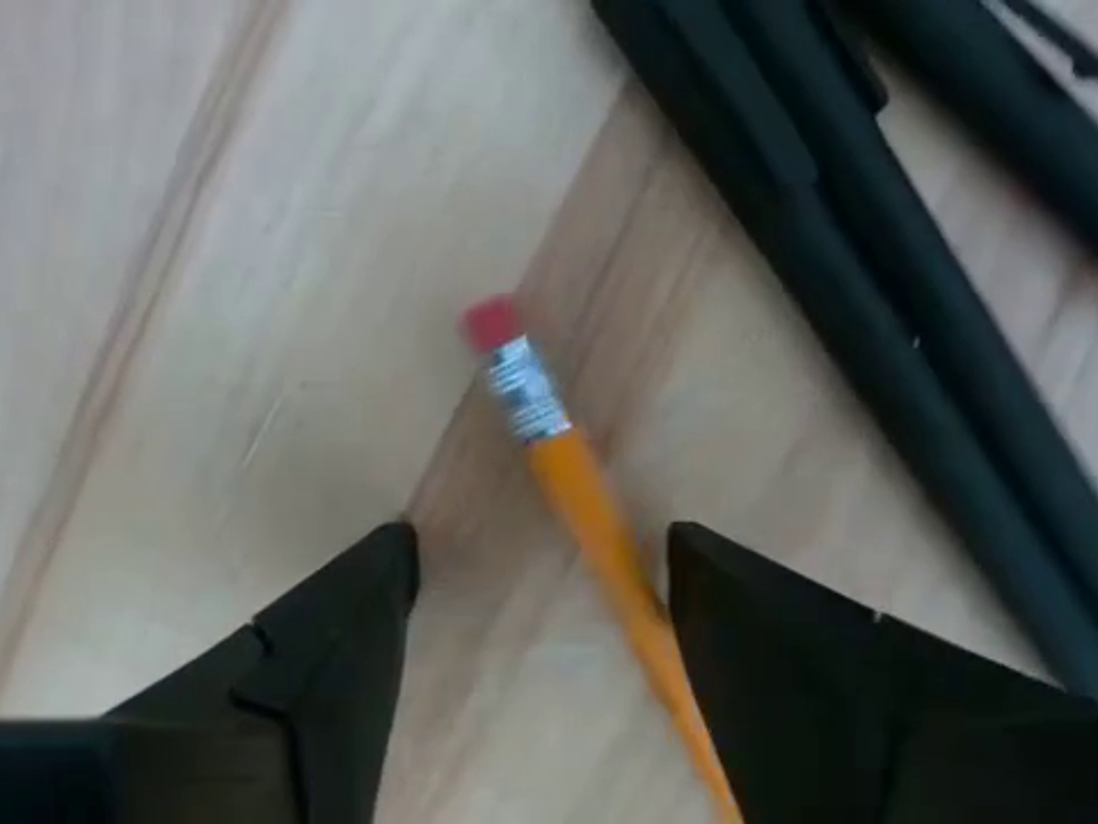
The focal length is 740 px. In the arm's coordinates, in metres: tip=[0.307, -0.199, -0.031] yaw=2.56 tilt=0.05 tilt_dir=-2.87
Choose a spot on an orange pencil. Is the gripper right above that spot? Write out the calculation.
Orange pencil: at (602, 539)
Spot straight below the gripper: (527, 549)
Offset right in the picture ~ 0.004 m
Offset up in the picture ~ 0.017 m
Picture right, in the arm's axes = (cos(yaw), sin(yaw)) = (cos(2.56), sin(2.56)) = (-0.836, 0.549)
Picture up, in the arm's axes = (-sin(yaw), cos(yaw)) = (-0.549, -0.836)
Move = offset right * picture right + offset up * picture up = 0.004 * (-0.836, 0.549) + 0.017 * (-0.549, -0.836) = (-0.013, -0.012) m
Target = tip + move = (0.307, -0.199) + (-0.013, -0.012) = (0.294, -0.211) m
Length of the move = sqrt((-0.013)**2 + (-0.012)**2) = 0.018 m
Lined up (within 0.02 m)? 0.018 < 0.02, so yes
